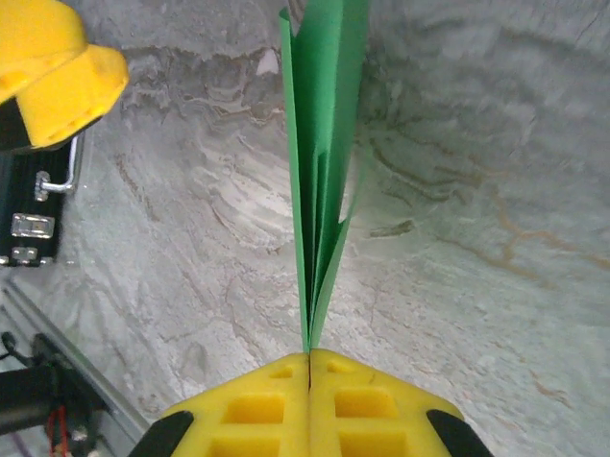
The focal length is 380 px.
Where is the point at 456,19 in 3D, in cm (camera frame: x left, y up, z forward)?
(-7.1, 9.8, 17.4)

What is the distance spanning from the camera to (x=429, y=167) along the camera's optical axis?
17.6 cm

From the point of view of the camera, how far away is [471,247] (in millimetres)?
161

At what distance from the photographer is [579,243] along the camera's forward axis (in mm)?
137

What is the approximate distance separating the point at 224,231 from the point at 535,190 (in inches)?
7.61

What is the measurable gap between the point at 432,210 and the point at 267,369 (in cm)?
12.0

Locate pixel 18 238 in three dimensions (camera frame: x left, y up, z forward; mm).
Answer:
(341, -12, 442)

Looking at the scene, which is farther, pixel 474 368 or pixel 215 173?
pixel 215 173

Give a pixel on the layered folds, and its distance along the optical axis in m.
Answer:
(322, 152), 0.099 m

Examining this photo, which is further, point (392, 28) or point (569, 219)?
point (392, 28)

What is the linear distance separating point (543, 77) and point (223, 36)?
231mm

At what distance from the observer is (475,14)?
0.553 feet

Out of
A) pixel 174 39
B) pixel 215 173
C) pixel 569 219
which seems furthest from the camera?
pixel 174 39

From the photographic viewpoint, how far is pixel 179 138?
319 millimetres

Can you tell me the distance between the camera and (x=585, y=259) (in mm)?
135

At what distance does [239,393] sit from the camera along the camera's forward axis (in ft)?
0.23

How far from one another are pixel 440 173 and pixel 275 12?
0.17 meters

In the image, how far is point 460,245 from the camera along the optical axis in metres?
0.16
